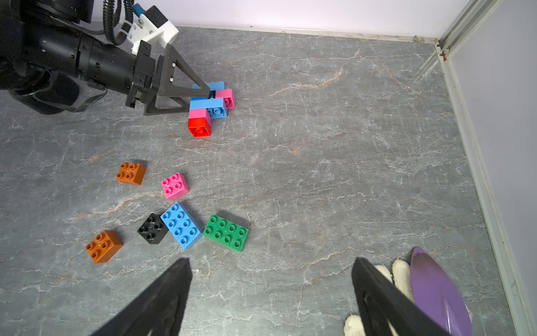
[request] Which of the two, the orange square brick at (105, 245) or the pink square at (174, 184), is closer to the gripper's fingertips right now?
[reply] pink square
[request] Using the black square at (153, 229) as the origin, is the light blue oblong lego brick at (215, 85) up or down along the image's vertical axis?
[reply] up
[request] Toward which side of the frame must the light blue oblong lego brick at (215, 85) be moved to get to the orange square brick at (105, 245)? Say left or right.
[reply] left
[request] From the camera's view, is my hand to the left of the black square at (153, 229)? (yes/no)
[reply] No.
